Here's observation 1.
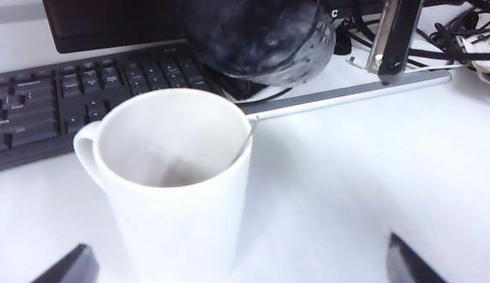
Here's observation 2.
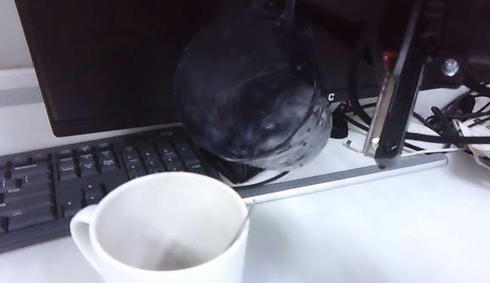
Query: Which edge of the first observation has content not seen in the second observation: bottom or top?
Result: Bottom
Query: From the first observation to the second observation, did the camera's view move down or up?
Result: Up
